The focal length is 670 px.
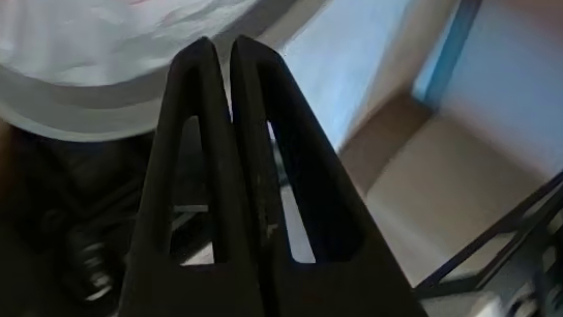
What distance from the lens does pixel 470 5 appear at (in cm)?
144.8

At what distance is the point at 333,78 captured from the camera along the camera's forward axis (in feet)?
3.827

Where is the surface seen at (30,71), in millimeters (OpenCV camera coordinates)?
(-92, -31, 231)

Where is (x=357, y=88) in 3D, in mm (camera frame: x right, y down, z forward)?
(133, -132, 1280)

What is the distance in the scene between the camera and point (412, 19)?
4.203ft

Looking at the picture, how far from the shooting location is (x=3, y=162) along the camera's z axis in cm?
66.4

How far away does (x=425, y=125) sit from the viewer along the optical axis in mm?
1529

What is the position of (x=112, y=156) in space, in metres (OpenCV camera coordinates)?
(-0.159, -0.001, 0.610)

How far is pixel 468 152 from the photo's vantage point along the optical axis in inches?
59.47

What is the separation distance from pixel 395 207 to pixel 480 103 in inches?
13.17

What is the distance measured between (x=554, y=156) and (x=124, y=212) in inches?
45.79

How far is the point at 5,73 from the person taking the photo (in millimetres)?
214

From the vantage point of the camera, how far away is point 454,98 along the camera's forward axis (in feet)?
5.192

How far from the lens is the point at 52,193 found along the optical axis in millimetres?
593
